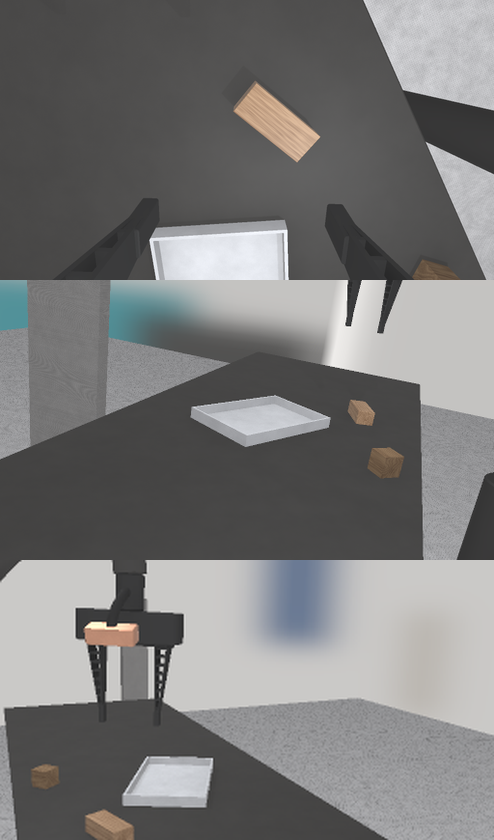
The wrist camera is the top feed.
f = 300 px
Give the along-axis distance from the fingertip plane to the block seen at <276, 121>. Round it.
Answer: The block seen at <276, 121>: 16 cm.
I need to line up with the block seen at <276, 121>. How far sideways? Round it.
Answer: My estimate is 3 cm right.
